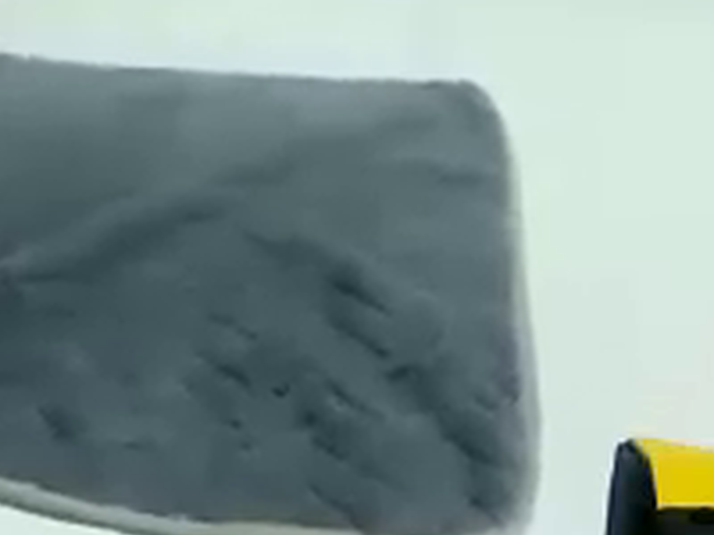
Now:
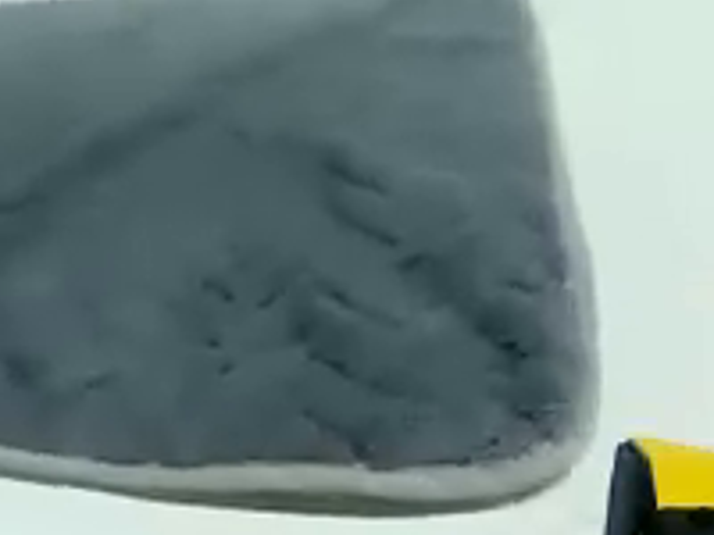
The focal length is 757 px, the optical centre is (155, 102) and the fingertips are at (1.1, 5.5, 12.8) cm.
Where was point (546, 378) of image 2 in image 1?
[497, 481]
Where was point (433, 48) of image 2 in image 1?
[426, 175]
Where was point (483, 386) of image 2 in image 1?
[449, 481]
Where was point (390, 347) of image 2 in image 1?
[377, 441]
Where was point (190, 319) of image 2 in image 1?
[213, 400]
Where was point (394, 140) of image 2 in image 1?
[389, 260]
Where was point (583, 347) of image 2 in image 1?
[527, 457]
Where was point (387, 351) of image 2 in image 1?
[374, 444]
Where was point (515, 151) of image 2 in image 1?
[488, 281]
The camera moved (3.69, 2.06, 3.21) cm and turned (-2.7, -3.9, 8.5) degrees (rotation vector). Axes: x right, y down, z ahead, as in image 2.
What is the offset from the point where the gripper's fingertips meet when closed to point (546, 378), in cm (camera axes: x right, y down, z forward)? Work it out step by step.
Same point in image 1: (497, 481)
Lens distortion: too large to triangulate
Estimated depth: about 14.3 cm
Right of the camera: about 8.6 cm
Down from the camera: about 6.1 cm
Offset = (right, down, depth) - fingertips = (8.6, 6.1, 14.3) - (1.1, 5.5, 12.8) = (7.5, 0.6, 1.5) cm
Between the fingers? no
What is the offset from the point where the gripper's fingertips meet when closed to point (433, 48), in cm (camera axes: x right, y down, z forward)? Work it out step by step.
Same point in image 1: (426, 175)
Lens distortion: small
Corrected for the turn = (426, 175) rotated by (2.7, 3.9, -8.5) degrees = (490, 95)
Parallax in x = 490 - 433 = 57 px
Pixels from centre = 490 - 155 = 335 px
Depth = (focal length * move right - pixels from centre * move ahead) / parallax = (757 * 3.69 - 335 * 3.21) / 57 = (2793.33 - 1075.35) / 57 = 1717.98 / 57 = 30.1 cm
Right of the camera: about 11.6 cm
Down from the camera: about -2.3 cm
Offset = (right, down, depth) - fingertips = (11.6, -2.3, 30.1) - (1.1, 5.5, 12.8) = (10.5, -7.8, 17.3) cm
Between the fingers? no
